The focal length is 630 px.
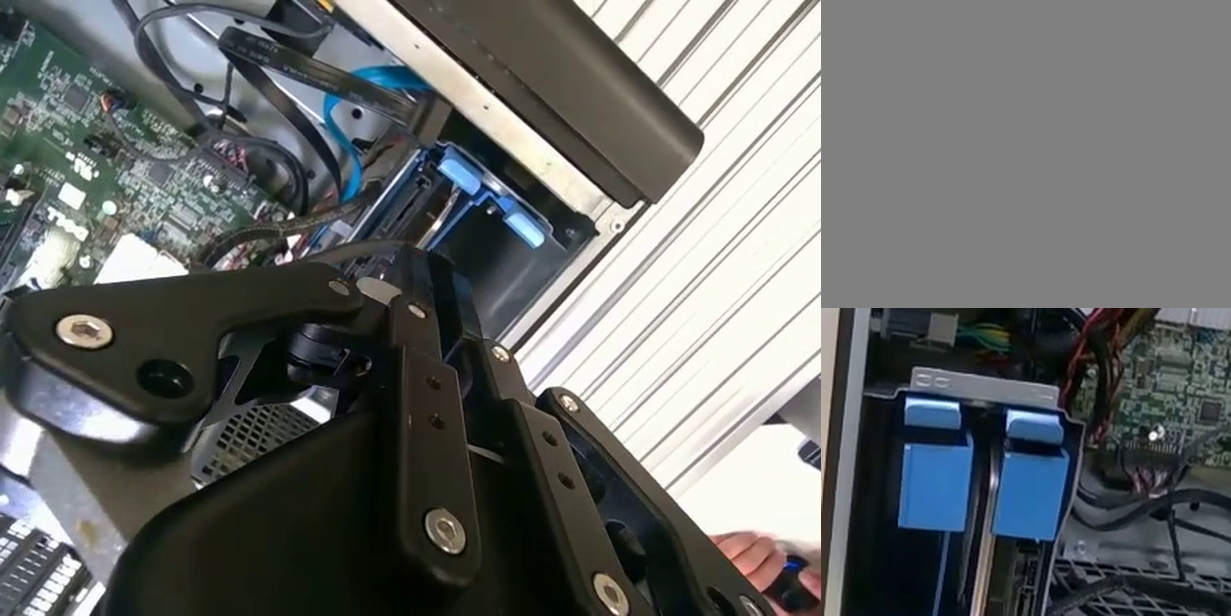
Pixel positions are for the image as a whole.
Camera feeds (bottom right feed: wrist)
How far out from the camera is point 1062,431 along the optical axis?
0.628 feet

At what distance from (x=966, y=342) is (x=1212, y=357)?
0.494 ft

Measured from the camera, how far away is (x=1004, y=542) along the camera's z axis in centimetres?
19.7

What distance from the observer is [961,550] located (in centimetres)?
23.0

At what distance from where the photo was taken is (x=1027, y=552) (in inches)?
7.85

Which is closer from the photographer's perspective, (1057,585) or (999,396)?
(999,396)

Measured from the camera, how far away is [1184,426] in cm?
34.4

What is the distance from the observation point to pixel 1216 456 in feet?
1.153

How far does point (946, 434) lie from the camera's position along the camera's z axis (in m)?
0.187

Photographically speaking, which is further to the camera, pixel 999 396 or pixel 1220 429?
pixel 1220 429

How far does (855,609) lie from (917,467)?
0.127 meters

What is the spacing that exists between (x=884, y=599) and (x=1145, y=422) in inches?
6.42

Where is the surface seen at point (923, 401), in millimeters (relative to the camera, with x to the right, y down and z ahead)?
(-30, -17, 180)

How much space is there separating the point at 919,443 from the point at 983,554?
1.69 inches

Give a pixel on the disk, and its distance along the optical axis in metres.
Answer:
(1035, 496), 0.192 metres

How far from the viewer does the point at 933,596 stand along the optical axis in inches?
9.22

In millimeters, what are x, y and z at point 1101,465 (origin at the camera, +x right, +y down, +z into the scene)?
(40, 3, 343)

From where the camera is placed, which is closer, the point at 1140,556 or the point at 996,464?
the point at 996,464
